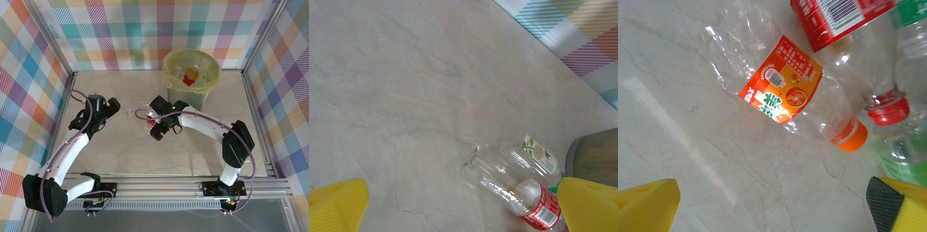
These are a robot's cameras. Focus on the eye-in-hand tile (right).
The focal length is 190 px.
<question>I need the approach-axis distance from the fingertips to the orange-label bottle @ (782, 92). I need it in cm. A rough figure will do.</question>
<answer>5 cm in the pointing direction.</answer>
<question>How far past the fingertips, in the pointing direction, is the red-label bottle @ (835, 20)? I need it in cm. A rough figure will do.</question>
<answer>7 cm along the approach axis.</answer>
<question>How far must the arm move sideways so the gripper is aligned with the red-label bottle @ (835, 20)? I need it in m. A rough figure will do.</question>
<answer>About 0.04 m right, I think.</answer>
